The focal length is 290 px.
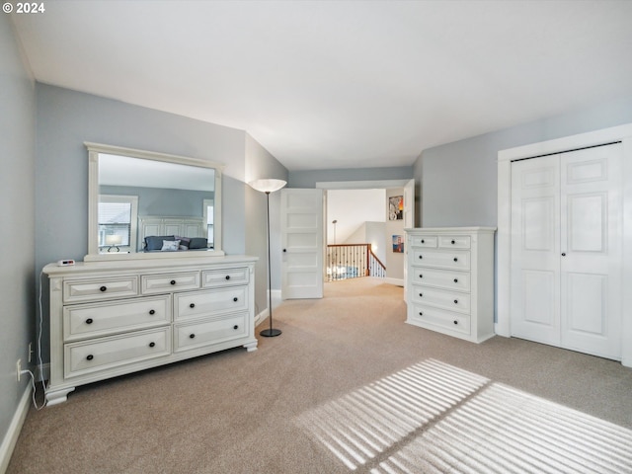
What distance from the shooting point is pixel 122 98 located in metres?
2.54

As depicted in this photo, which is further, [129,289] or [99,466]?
[129,289]

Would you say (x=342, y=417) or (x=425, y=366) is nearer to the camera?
(x=342, y=417)

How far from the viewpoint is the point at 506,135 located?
323 cm

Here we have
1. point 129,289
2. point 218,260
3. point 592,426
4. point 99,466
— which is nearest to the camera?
point 99,466

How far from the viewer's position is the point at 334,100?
8.55ft

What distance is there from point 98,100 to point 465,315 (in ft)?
13.4

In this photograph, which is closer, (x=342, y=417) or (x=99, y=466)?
(x=99, y=466)

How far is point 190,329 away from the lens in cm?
247

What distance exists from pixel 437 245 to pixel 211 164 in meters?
2.69

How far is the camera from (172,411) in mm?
1831

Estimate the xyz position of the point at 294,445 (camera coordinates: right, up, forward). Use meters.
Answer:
(-0.11, -1.11, 1.53)

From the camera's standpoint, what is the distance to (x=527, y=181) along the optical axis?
10.1 feet

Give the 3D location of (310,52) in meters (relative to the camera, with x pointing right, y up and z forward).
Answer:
(-0.04, 1.22, 1.91)

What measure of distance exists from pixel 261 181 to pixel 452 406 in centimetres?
271

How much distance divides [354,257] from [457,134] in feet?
18.9

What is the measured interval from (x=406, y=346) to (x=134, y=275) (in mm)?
2549

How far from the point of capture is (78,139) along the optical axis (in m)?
2.41

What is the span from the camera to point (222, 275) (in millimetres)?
2648

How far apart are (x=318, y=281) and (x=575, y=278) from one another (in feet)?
11.1

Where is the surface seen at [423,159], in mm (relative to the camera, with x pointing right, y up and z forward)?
(1524, 1102, 4117)

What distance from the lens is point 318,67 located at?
6.82ft

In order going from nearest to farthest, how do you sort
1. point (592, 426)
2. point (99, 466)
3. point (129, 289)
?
point (99, 466) → point (592, 426) → point (129, 289)
